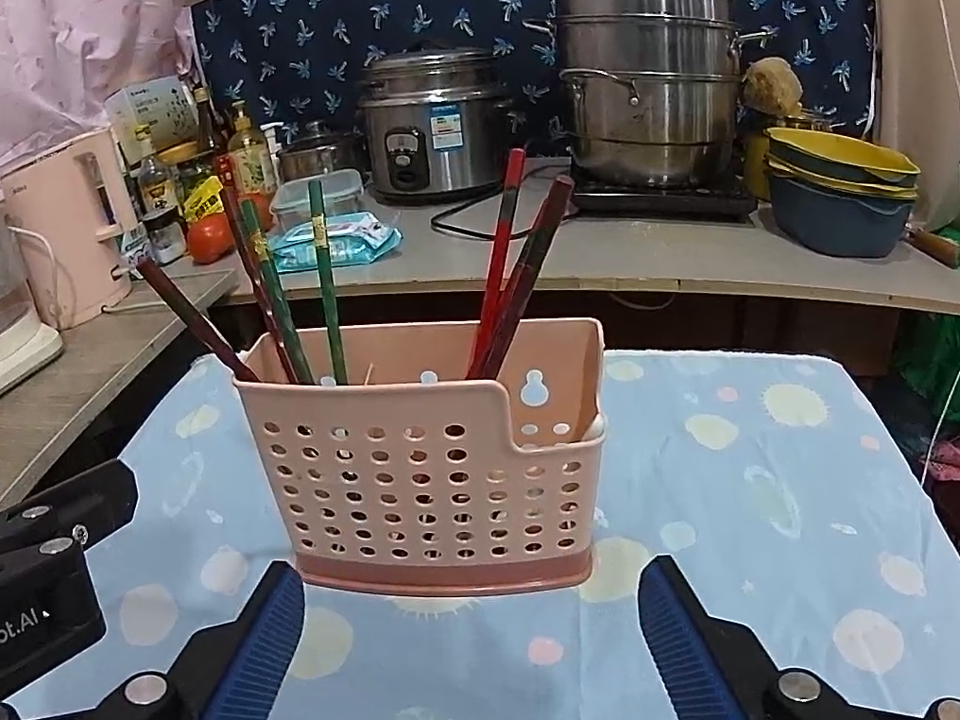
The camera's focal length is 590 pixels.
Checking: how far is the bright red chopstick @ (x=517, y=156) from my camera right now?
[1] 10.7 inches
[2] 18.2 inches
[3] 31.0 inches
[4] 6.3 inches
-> [1]
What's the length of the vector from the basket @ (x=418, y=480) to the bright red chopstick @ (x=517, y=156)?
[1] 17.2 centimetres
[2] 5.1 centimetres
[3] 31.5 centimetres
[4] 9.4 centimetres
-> [1]
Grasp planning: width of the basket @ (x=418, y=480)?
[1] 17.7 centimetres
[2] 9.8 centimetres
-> [1]
